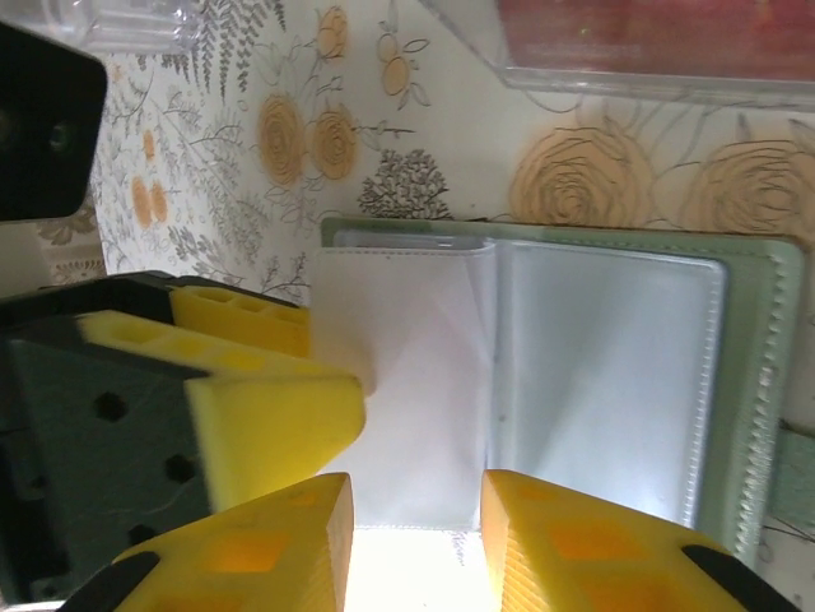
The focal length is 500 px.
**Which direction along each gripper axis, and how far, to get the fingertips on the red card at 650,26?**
4.6 cm to the right, 8.0 cm up, 4.0 cm forward.

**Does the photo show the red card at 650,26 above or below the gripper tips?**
Above.

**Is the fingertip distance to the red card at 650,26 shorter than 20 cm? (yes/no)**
Yes.

